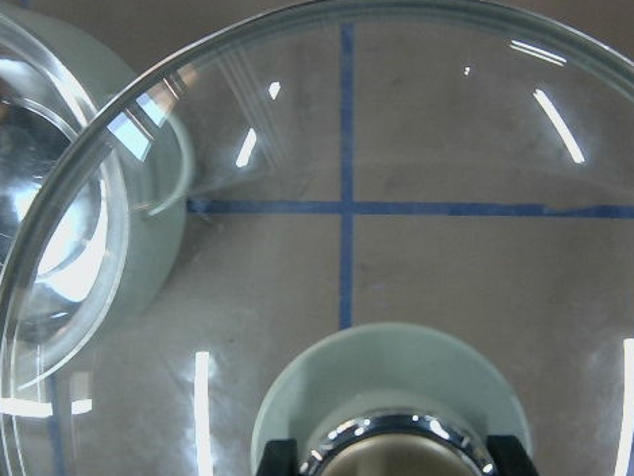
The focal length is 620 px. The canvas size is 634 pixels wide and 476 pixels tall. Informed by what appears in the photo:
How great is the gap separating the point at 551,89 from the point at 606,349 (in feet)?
1.14

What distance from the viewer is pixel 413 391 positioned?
15.0 centimetres

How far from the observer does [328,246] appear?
47.9cm

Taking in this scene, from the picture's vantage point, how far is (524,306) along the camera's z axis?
487 mm

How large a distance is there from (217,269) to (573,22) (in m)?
0.32

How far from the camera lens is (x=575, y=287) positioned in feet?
1.58

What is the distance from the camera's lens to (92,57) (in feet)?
1.27

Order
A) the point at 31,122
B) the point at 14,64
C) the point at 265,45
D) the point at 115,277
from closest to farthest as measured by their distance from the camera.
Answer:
the point at 265,45
the point at 115,277
the point at 14,64
the point at 31,122

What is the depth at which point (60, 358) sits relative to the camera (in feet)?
1.15

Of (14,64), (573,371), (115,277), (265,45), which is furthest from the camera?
(573,371)

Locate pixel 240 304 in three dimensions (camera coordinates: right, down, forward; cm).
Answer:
(-5.4, 4.7, 44.5)

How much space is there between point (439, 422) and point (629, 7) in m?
0.43

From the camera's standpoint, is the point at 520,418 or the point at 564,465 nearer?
the point at 520,418

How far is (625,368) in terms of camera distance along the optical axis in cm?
46.7

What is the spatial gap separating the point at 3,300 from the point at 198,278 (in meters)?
0.24

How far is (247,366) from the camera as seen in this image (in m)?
0.43

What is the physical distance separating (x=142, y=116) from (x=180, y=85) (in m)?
0.02

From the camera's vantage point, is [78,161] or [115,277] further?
[115,277]

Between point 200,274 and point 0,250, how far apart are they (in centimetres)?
15.5

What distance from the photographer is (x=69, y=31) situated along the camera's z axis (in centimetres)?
40.1

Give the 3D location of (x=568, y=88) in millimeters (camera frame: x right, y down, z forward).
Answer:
(78, -47, 191)

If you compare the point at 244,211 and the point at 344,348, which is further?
the point at 244,211

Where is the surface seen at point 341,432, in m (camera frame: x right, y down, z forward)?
(0.006, 0.043, 0.137)
